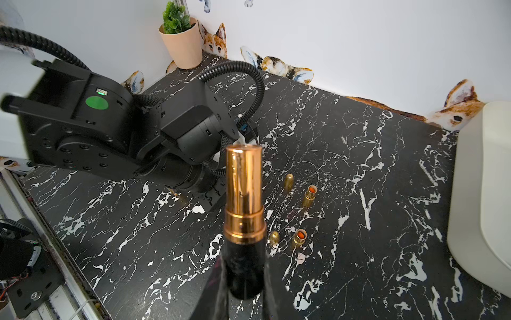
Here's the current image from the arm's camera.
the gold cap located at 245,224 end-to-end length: 0.037 meters.
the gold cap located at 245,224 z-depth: 0.072 meters.
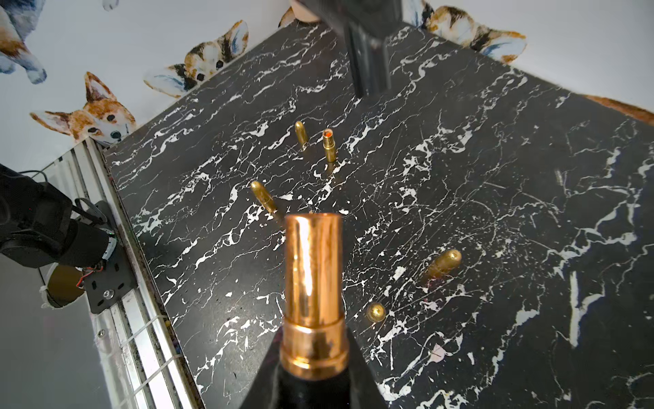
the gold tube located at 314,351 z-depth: 0.061 meters.
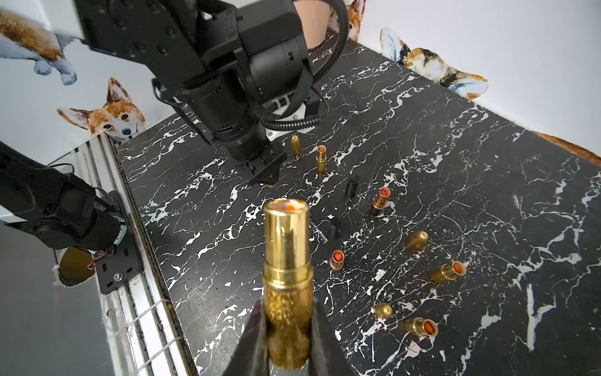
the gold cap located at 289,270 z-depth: 0.069 meters.
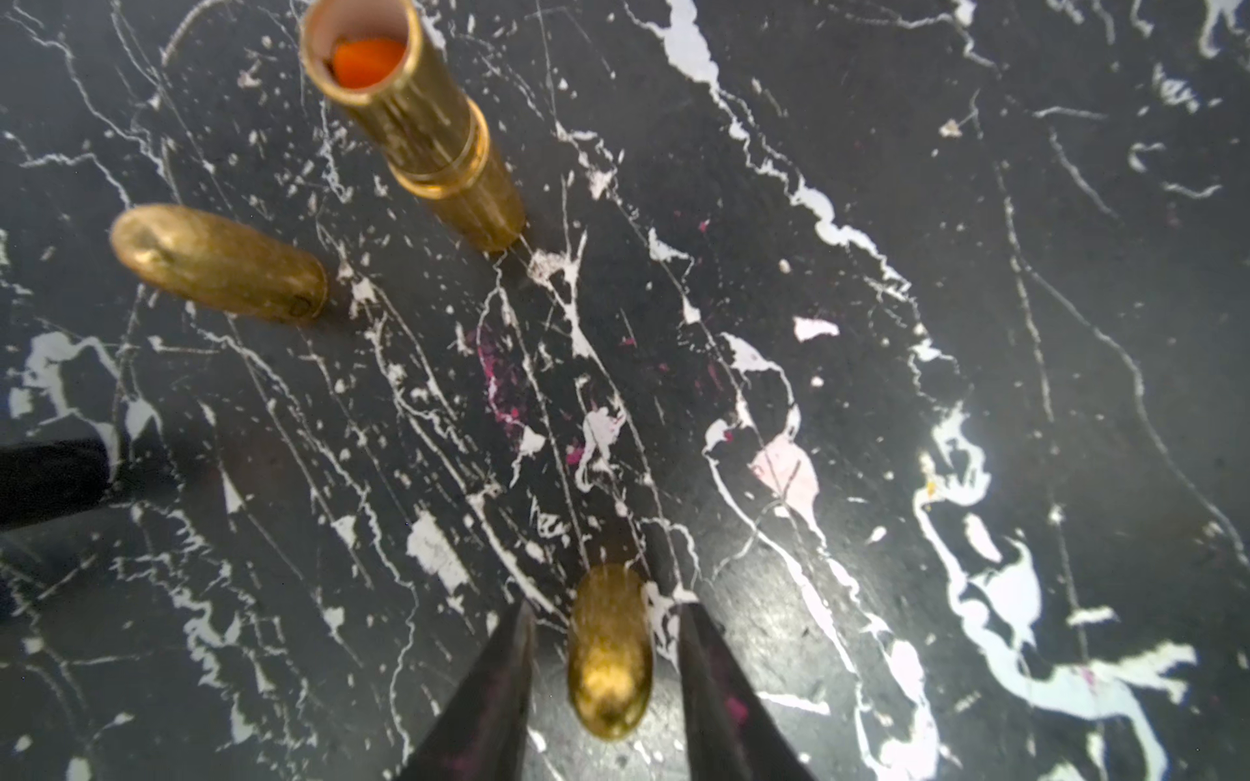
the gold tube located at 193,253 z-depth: 0.085 meters.
